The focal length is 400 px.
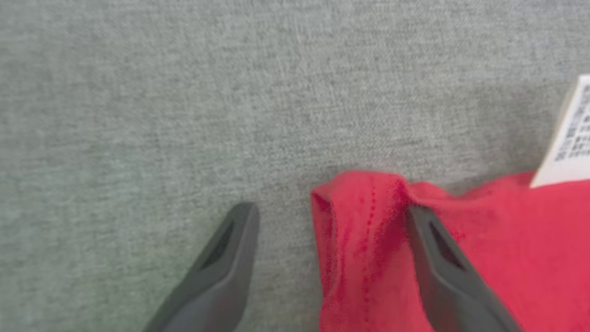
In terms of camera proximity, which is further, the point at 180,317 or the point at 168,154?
the point at 168,154

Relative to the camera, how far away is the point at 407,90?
0.111 metres

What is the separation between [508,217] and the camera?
0.340ft

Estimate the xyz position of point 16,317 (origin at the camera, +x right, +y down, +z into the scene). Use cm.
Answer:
(-6.3, 3.5, 9.4)

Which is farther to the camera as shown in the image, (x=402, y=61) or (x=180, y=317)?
(x=402, y=61)

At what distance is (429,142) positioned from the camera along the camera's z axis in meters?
0.109

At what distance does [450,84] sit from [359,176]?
40 millimetres

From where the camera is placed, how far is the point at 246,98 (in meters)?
0.107

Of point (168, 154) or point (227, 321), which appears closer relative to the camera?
point (227, 321)

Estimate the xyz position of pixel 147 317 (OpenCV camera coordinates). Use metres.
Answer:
(-0.035, 0.036, 0.096)

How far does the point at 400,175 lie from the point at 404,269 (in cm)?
2.6

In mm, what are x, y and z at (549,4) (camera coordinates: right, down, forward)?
(83, -54, 121)

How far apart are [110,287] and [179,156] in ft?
0.114

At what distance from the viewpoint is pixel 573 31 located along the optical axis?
0.120 metres

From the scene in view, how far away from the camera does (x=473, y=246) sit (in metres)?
0.103

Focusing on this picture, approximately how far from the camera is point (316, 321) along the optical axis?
0.099 metres

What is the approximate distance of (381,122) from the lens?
0.356 ft

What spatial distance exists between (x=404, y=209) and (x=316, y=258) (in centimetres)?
2.7

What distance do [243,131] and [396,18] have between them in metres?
0.056

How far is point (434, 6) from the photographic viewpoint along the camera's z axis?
117 mm

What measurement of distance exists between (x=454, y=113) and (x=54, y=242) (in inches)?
4.26
